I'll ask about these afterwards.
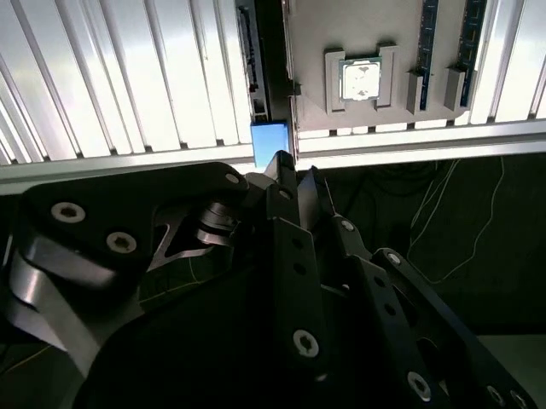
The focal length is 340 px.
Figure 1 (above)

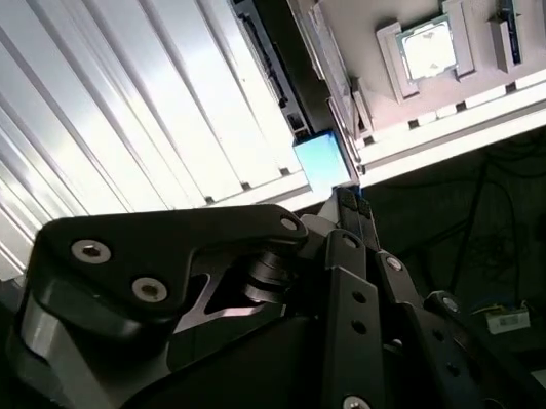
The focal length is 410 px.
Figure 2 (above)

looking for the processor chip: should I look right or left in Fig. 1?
Right
